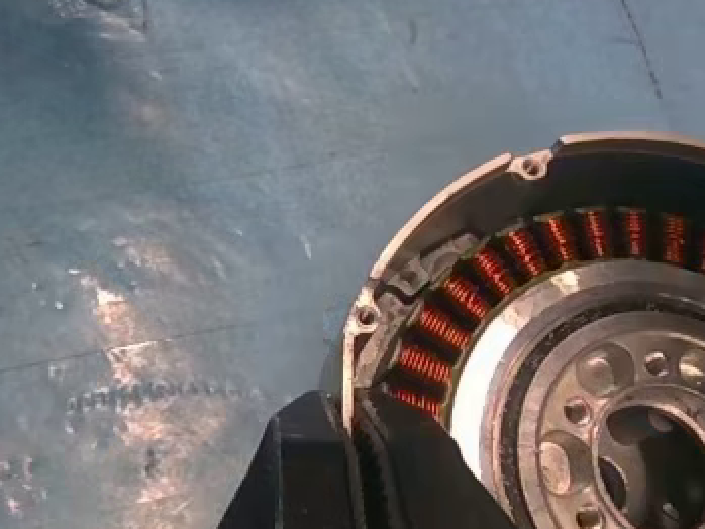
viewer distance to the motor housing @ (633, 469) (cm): 12.0
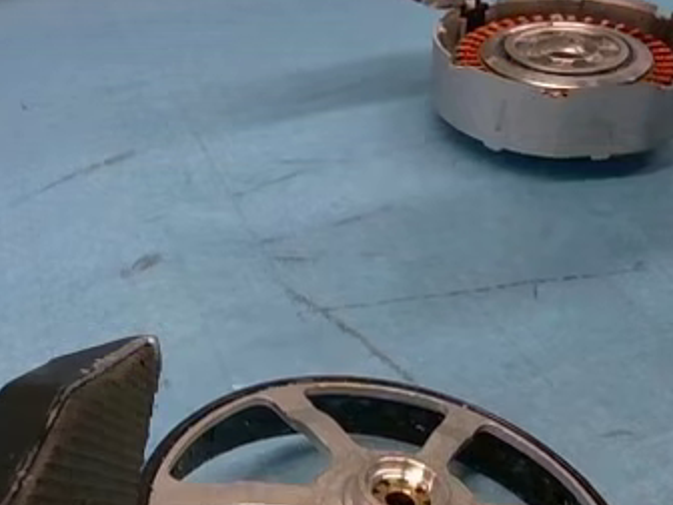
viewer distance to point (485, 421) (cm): 15.9
